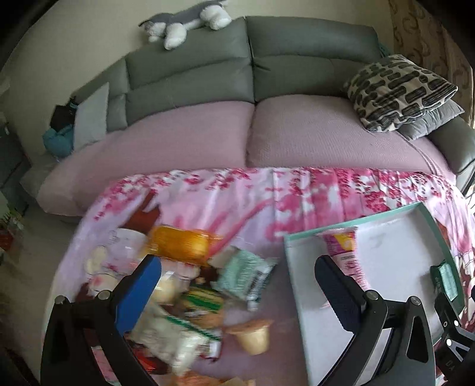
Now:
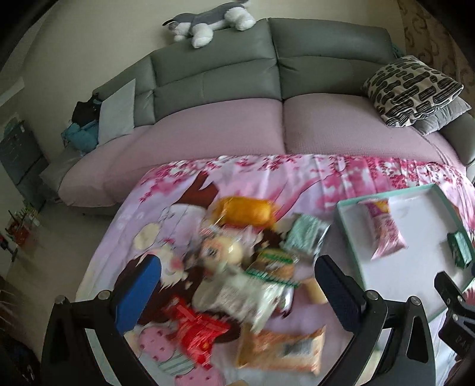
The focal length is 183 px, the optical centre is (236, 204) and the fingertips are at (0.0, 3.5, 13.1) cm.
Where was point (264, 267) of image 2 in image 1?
[184, 315]
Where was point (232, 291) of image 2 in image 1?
[153, 333]
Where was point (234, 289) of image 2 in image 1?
[155, 332]
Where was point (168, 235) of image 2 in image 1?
[113, 261]
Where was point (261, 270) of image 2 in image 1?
[180, 318]
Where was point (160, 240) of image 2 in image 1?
[106, 266]
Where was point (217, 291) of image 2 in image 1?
[142, 329]
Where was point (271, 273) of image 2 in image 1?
[191, 322]
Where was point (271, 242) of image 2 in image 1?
[207, 279]
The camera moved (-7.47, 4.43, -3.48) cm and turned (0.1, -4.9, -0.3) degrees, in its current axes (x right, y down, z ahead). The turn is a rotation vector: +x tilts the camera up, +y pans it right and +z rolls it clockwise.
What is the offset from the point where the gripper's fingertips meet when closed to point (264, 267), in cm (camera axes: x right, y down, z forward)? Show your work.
In image 1: (184, 315)
Lens distortion: too large to triangulate
Depth: about 20.6 cm
Right of the camera: about 3.2 cm
Down from the camera: about 7.5 cm
From the fingertips = (right, down, depth) - fingertips = (3.2, 7.5, 20.6) - (0.0, 3.5, 13.1) = (3.2, 4.0, 7.5) cm
Between the fingers? no
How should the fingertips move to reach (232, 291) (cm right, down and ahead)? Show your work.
In image 1: (153, 333)
Lens distortion: too large to triangulate
Depth: about 19.3 cm
Right of the camera: about -0.5 cm
Down from the camera: about 10.0 cm
From the fingertips = (right, down, depth) - fingertips = (-0.5, 10.0, 19.3) - (0.0, 3.5, 13.1) = (-0.5, 6.5, 6.2) cm
Between the fingers? no
